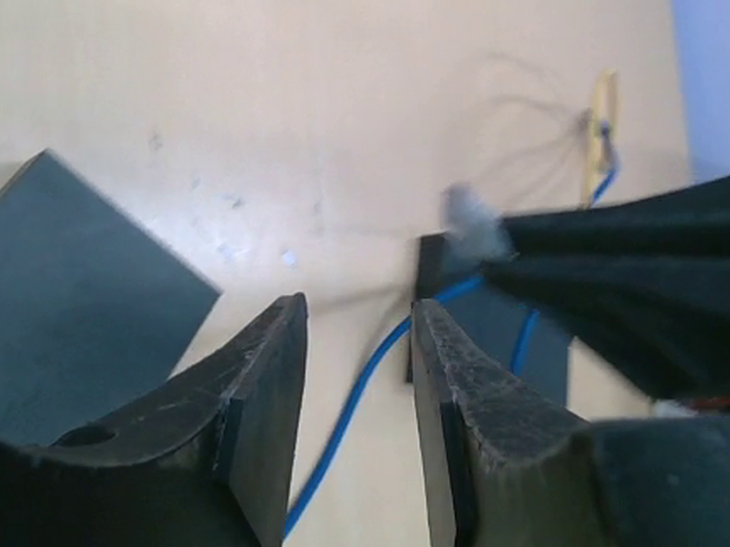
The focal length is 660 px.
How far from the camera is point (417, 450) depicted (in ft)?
1.403

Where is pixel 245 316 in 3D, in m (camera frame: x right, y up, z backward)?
(-0.062, -0.022, -0.348)

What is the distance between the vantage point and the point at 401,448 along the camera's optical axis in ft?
1.374

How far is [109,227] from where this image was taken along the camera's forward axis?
0.912 ft

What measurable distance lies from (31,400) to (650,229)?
0.749 feet

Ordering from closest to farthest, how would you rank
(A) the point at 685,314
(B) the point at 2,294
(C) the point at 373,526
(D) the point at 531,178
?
(A) the point at 685,314 → (B) the point at 2,294 → (C) the point at 373,526 → (D) the point at 531,178

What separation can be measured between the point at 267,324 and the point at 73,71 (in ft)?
0.748

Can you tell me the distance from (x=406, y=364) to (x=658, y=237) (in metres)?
0.254

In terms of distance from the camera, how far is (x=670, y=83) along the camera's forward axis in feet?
2.544

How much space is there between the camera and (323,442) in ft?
1.234

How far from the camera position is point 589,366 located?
58.0 centimetres

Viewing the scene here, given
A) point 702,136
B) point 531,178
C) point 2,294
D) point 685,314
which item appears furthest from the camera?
point 702,136

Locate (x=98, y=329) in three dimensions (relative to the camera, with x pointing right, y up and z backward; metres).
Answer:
(-0.109, -0.023, -0.273)

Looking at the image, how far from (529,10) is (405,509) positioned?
42.6 centimetres

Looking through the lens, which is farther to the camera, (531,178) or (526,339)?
(531,178)

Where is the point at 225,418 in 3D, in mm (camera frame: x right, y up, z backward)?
(-17, -18, -83)

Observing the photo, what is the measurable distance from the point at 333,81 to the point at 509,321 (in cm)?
20.4

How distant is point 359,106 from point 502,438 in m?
0.366

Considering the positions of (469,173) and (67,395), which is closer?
(67,395)

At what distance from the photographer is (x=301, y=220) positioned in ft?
1.236

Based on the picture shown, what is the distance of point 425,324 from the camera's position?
123 millimetres

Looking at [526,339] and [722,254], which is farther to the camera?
[526,339]

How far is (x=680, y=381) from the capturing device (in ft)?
0.688
